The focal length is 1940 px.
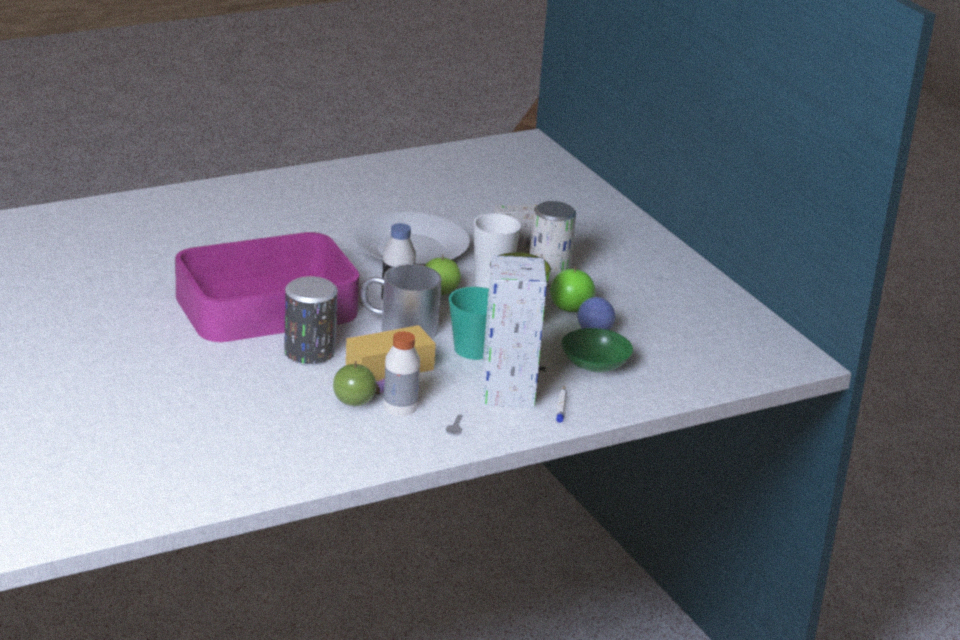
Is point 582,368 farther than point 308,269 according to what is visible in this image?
No

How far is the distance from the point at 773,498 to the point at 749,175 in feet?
1.720

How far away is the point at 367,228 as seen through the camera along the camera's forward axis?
314.3 cm

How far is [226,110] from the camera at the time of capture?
17.148 ft

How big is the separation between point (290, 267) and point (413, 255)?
0.225 m

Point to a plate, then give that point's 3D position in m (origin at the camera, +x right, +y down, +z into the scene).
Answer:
[425, 235], at (-0.089, -0.138, 3.165)

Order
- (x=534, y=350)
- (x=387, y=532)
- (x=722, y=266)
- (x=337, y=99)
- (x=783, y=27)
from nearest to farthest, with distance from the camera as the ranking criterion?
1. (x=534, y=350)
2. (x=783, y=27)
3. (x=722, y=266)
4. (x=387, y=532)
5. (x=337, y=99)

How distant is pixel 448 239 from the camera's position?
10.322ft

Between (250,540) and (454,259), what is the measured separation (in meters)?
0.754

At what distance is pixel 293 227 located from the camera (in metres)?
3.167

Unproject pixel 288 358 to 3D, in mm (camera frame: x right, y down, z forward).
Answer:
(-276, 55, 2791)

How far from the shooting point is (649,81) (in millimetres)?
3229

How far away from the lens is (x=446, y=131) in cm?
520.6

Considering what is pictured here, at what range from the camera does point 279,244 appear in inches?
117.64

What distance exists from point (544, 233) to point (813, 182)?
0.420 meters

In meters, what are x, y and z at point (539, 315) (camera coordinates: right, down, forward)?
(0.081, -0.006, 2.655)

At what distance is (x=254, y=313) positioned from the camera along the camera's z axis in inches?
111.23
